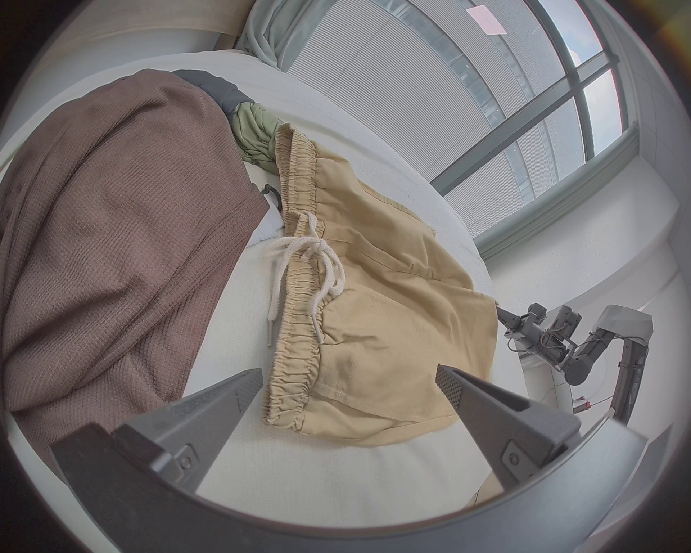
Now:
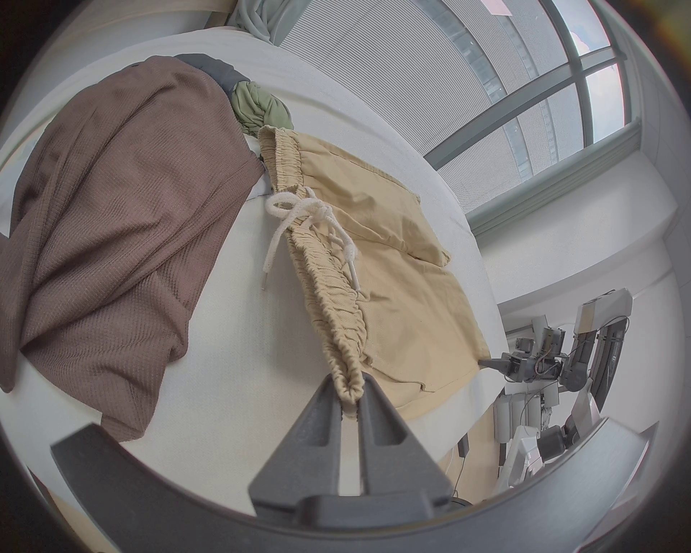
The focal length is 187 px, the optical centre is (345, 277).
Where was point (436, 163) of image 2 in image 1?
[441, 190]
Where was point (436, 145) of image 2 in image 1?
[440, 173]
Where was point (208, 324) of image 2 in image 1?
hidden
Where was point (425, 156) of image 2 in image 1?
[431, 182]
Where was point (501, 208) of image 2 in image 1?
[506, 231]
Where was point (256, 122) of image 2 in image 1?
[260, 149]
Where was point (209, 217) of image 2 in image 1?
[194, 278]
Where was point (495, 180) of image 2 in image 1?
[500, 203]
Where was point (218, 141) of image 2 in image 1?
[210, 173]
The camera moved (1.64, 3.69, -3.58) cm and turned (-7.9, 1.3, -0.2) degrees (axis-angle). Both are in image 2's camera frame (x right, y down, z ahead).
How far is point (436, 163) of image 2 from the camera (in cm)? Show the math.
Same point in image 1: (441, 190)
Lens distortion: too large to triangulate
Estimated depth ≈ 120.0 cm
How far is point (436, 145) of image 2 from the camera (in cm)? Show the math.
Same point in image 1: (440, 173)
Lens distortion: too large to triangulate
Estimated depth ≈ 118.2 cm
